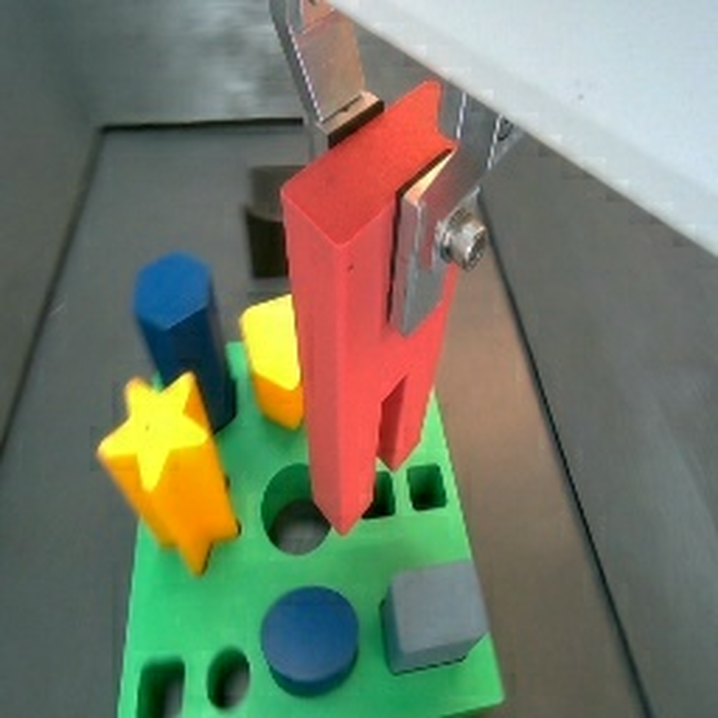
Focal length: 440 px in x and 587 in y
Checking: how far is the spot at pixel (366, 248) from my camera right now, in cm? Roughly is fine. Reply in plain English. The distance between the lens and the spot at pixel (366, 248) is 12 cm.
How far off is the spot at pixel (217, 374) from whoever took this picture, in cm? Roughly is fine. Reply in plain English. Measured from the camera, the spot at pixel (217, 374) is 31 cm away.
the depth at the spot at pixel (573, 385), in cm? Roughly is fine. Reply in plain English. From where the picture was taken, the spot at pixel (573, 385) is about 41 cm away.
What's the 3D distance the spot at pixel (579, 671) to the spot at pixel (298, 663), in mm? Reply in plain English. Going straight from the spot at pixel (579, 671) to the spot at pixel (298, 663) covers 223 mm.
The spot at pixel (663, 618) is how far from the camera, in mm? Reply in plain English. Along the camera's viewing axis, the spot at pixel (663, 618) is 315 mm out.
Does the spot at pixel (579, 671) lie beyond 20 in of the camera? no
